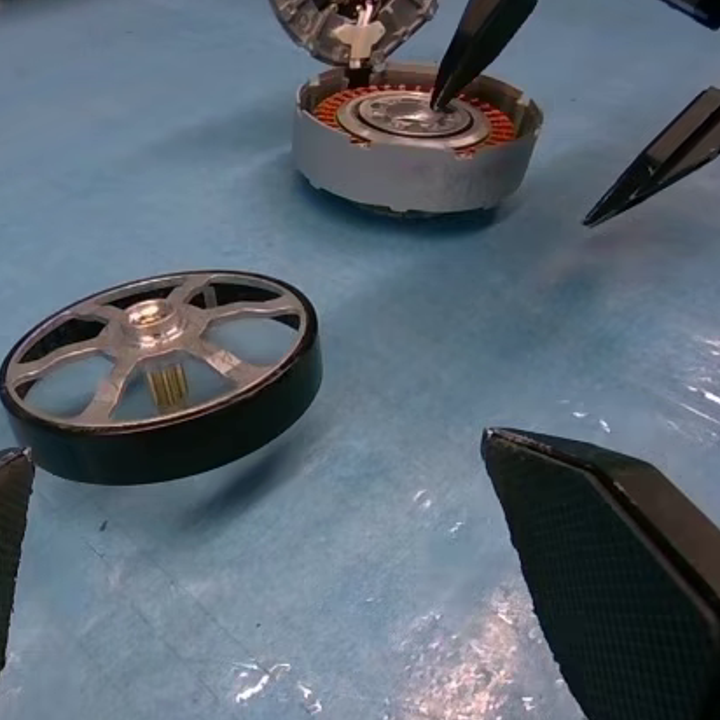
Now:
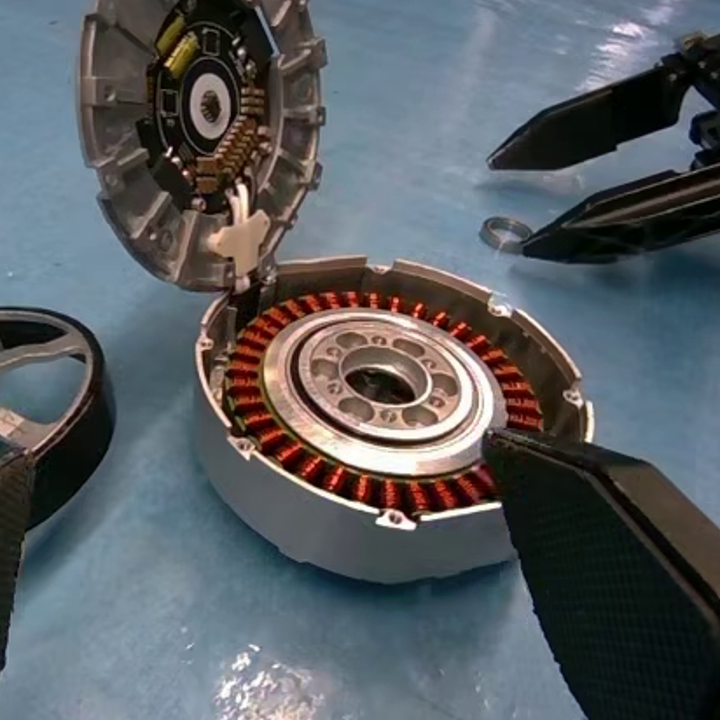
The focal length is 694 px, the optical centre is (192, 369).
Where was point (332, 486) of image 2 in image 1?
hidden
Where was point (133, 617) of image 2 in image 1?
[317, 563]
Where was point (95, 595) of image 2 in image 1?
[283, 536]
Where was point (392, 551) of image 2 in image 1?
hidden
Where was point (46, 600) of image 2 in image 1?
[237, 533]
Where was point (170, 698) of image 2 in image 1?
[345, 641]
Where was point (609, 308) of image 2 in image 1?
out of view
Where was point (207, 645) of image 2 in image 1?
[387, 602]
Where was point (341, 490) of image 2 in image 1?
hidden
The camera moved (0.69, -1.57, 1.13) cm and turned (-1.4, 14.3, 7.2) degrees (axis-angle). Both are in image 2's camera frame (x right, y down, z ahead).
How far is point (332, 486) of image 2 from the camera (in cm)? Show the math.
In image 1: hidden, so can't triangulate
Depth ≈ 14.9 cm
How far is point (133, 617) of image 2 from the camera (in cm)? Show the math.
In image 1: (317, 563)
Lens distortion: small
Without the rotation = (317, 563) rotated by (1.4, -14.3, -7.2) degrees = (164, 536)
Parallax in y = 536 - 617 = -81 px
Pixels from centre = 536 - 369 = 167 px
Depth = (focal length × move down - pixels from centre × move ahead) / parallax = (694 × (-1.57) - 167 × 1.13) / (-81) = (-1089.58 - 188.71) / (-81) = -1278.29 / (-81) = 15.8 cm
